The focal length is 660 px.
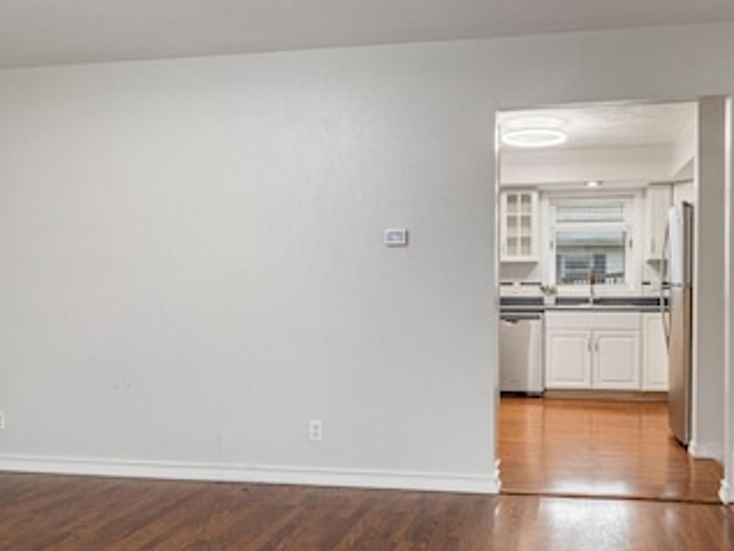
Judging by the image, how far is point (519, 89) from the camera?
3.57 meters

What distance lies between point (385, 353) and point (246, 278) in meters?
0.93

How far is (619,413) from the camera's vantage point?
565 centimetres

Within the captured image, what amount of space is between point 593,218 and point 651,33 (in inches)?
148

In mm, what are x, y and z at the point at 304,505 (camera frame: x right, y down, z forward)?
(-307, 1202, 3445)

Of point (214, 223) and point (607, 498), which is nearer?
point (607, 498)

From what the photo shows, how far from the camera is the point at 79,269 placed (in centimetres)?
429

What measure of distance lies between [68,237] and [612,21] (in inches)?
133

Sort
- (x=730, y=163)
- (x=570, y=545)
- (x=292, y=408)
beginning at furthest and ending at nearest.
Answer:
1. (x=292, y=408)
2. (x=730, y=163)
3. (x=570, y=545)

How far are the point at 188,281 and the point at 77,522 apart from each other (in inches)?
55.9

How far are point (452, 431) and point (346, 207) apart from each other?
140 centimetres

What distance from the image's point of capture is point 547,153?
663cm

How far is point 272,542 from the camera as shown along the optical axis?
2.92 meters

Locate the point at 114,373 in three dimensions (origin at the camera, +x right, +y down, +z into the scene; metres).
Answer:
(-1.49, 0.61, 4.19)

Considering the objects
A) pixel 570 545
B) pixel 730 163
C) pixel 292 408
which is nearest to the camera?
pixel 570 545

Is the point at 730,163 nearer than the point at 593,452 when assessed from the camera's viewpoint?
Yes

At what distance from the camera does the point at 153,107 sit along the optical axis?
4.18 m

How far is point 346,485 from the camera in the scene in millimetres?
3757

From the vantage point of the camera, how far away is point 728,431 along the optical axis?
10.4 feet

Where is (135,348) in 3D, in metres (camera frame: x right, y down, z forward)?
(-1.35, 0.45, 4.17)

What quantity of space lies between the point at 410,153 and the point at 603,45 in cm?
118

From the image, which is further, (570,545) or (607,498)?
(607,498)

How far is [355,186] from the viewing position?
3825mm
